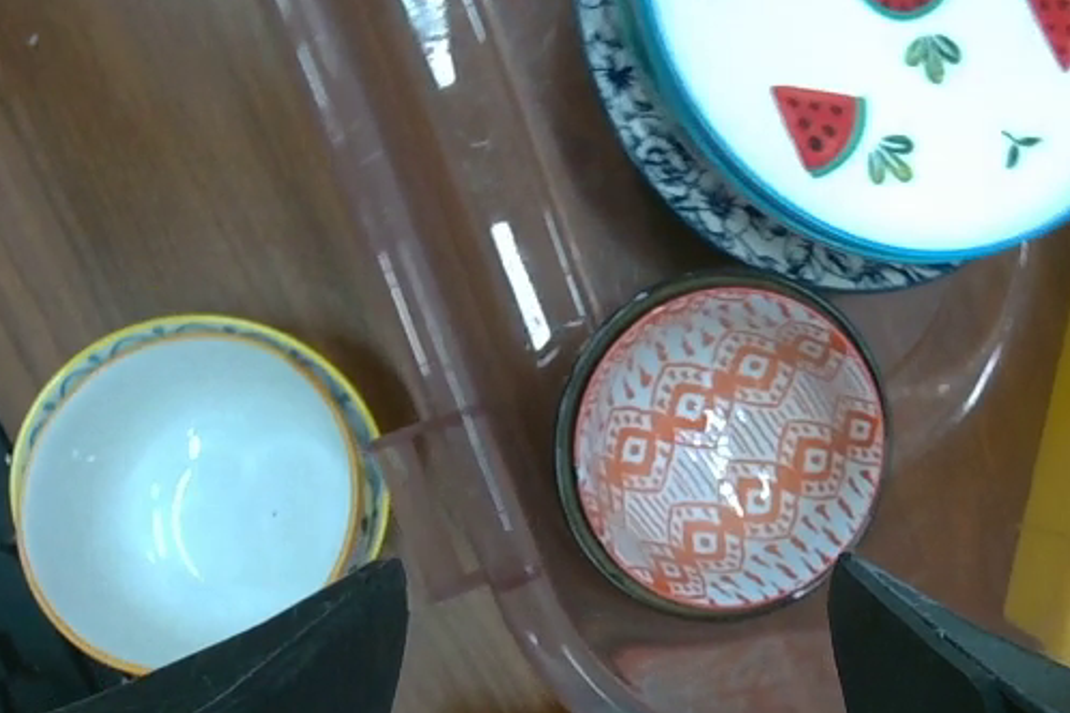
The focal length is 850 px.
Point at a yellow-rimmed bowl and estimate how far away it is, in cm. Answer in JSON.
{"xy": [198, 484], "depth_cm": 29.3}
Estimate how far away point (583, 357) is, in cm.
29.6
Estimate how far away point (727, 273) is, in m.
0.296
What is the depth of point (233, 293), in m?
0.332
